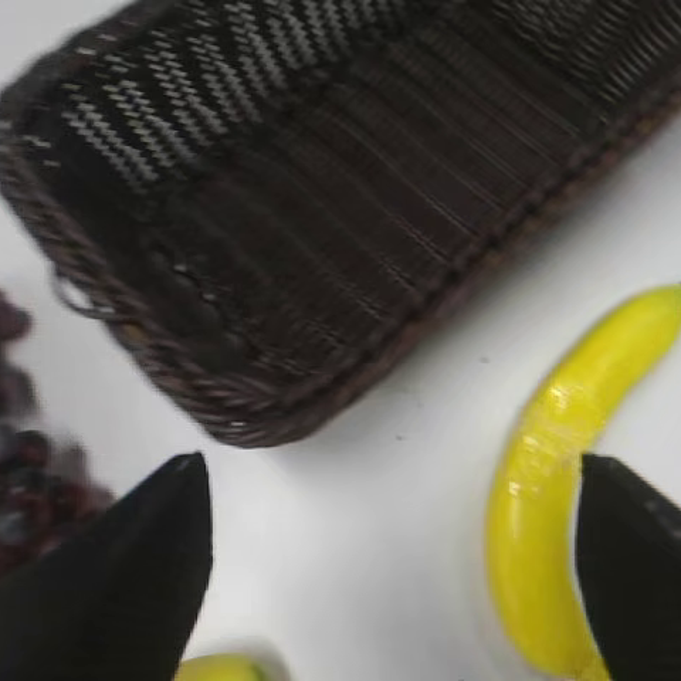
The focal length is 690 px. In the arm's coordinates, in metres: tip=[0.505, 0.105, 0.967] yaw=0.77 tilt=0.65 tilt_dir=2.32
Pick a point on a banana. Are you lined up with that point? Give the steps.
Banana: at (563, 454)
Going straight down, the gripper lands at: (378, 523)
Gap right in the picture: about 0.081 m
Gap up in the picture: about 0.030 m
Picture right, in the arm's axes = (cos(yaw), sin(yaw)) = (cos(0.77), sin(0.77)) = (0.718, 0.696)
Picture up, in the arm's axes = (-sin(yaw), cos(yaw)) = (-0.696, 0.718)
Move = gap right * picture right + gap up * picture up = 0.081 * (0.718, 0.696) + 0.030 * (-0.696, 0.718) = (0.037, 0.078) m
Goal = tip + move = (0.505, 0.105) + (0.037, 0.078) = (0.542, 0.183) m
Length of the move = sqrt(0.037^2 + 0.078^2) = 0.086 m
Lined up (within 0.02 m)? 0.086 >= 0.02, so no
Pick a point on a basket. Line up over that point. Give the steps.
Basket: at (253, 405)
Going straight down, the gripper lands at: (378, 523)
Gap right in the picture: about -0.046 m
Gap up in the picture: about 0.037 m
Picture right, in the arm's axes = (cos(yaw), sin(yaw)) = (cos(0.77), sin(0.77)) = (0.718, 0.696)
Picture up, in the arm's axes = (-sin(yaw), cos(yaw)) = (-0.696, 0.718)
Move = gap right * picture right + gap up * picture up = -0.046 * (0.718, 0.696) + 0.037 * (-0.696, 0.718) = (-0.059, -0.005) m
Goal = tip + move = (0.505, 0.105) + (-0.059, -0.005) = (0.446, 0.100) m
Length of the move = sqrt((-0.059)^2 + (-0.005)^2) = 0.059 m
Already lined up (within 0.02 m)? 0.059 >= 0.02, so no
